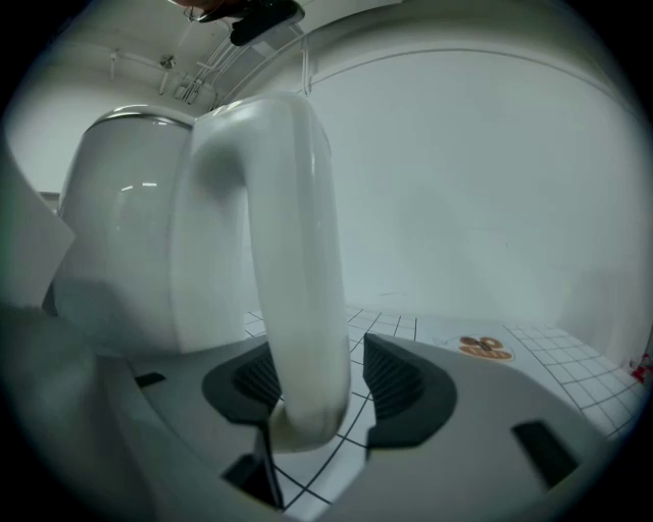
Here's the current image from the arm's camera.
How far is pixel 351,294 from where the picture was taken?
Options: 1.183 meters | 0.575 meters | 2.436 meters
0.575 meters
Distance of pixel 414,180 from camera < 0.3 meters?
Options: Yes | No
No
